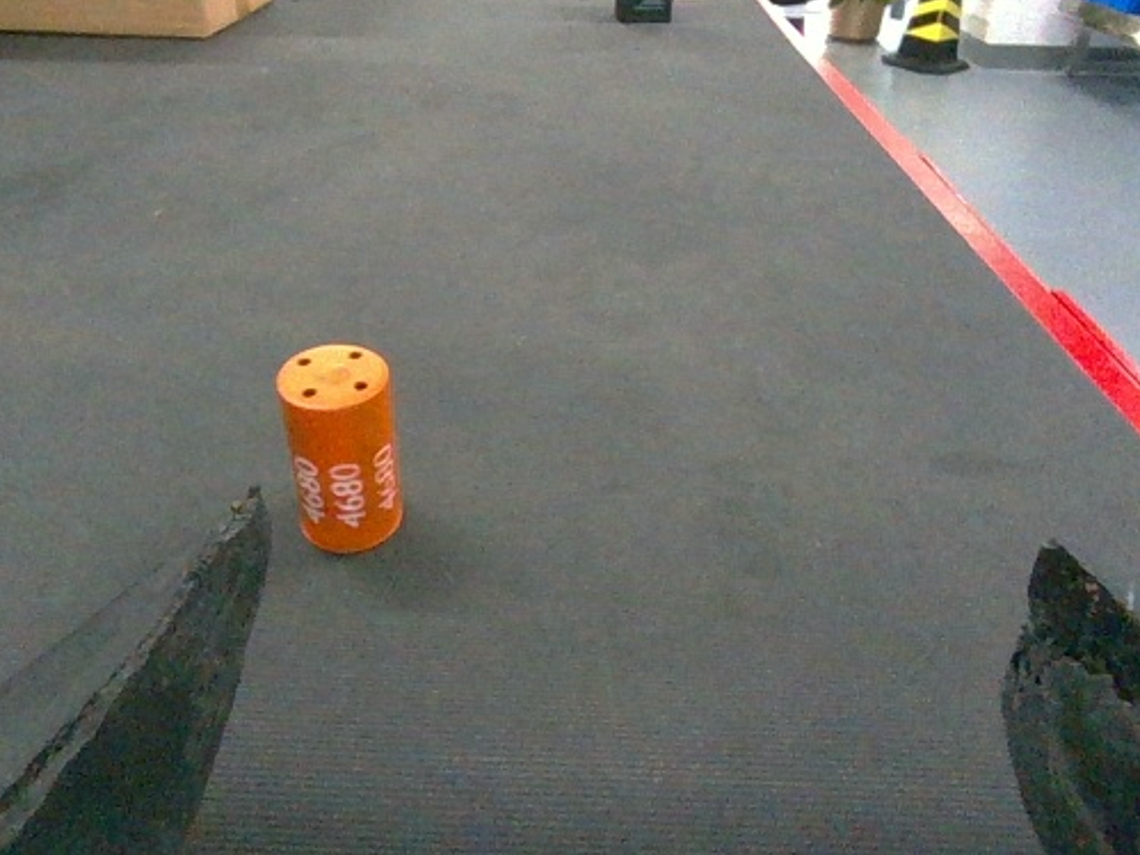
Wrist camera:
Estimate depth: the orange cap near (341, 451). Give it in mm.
368 mm
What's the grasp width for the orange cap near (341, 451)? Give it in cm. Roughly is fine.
4 cm
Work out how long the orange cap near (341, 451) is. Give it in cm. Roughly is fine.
9 cm
